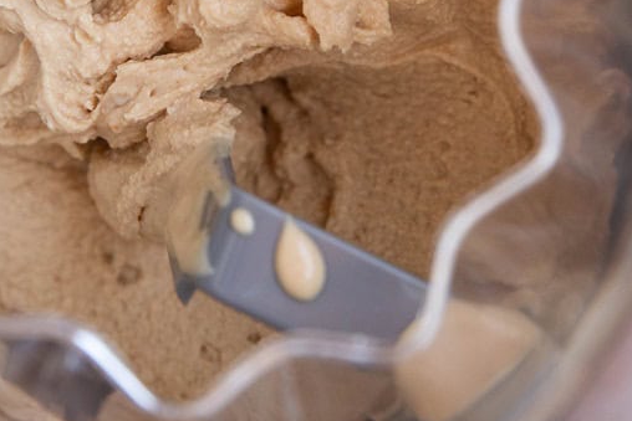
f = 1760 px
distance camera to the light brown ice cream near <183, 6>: 0.32 m.
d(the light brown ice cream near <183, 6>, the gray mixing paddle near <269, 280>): 0.05 m.
